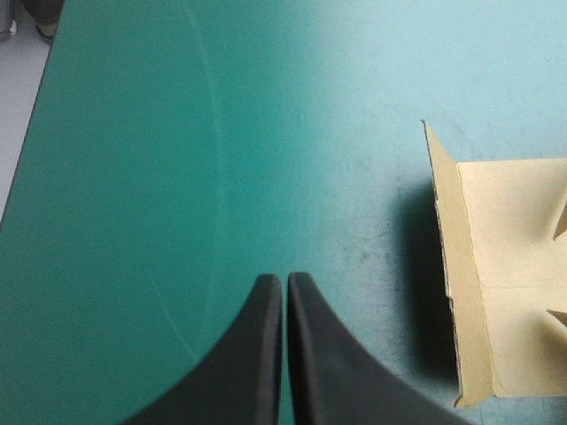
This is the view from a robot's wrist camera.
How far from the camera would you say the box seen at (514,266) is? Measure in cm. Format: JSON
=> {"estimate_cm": 33.6}
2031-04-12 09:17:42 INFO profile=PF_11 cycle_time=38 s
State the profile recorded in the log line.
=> The profile recorded is PF_11.
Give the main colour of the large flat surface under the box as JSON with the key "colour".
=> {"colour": "teal green"}
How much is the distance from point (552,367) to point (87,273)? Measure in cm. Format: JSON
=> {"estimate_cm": 36.5}
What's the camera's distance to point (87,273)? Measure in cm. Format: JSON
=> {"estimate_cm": 37.4}
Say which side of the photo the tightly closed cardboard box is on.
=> Right side, but it's open, not closed.
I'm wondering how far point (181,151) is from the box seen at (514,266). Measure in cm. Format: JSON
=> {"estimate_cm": 29.4}
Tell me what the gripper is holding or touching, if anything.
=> Nothing that can be seen.
